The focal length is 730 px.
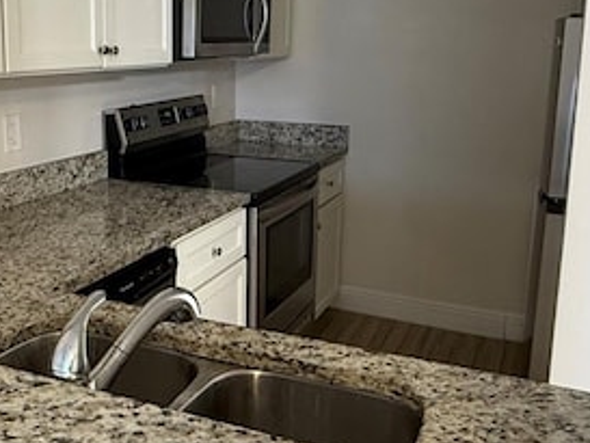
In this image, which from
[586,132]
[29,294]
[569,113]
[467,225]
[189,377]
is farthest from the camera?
[467,225]

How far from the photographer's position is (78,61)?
2.05 meters

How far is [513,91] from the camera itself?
11.5ft

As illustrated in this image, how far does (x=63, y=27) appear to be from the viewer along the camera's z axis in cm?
197

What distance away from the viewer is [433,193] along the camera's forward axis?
3729 mm

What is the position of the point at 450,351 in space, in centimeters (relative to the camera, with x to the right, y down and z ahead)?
(71, 60, 361)

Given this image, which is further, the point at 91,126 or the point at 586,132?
the point at 91,126

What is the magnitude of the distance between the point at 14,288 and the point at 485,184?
8.59ft

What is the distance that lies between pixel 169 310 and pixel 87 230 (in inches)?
40.5

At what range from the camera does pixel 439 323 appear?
385 centimetres

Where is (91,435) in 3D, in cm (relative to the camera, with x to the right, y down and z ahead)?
(-21, 22, 74)

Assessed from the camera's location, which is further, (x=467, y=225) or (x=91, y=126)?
(x=467, y=225)

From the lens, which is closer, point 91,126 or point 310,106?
point 91,126

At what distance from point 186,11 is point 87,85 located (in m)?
0.45

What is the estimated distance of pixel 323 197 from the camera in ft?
11.5

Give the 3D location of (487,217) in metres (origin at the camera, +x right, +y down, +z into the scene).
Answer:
(0.90, -0.03, 3.66)

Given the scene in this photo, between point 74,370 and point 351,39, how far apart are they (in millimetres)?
2948

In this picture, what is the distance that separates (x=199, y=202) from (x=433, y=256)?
68.6 inches

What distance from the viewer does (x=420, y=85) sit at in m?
3.62

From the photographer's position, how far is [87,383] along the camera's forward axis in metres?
0.95

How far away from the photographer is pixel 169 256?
2058 millimetres

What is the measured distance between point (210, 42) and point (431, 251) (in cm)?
170

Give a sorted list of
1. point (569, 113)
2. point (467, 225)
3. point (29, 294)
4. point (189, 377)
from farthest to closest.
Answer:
point (467, 225) → point (569, 113) → point (29, 294) → point (189, 377)
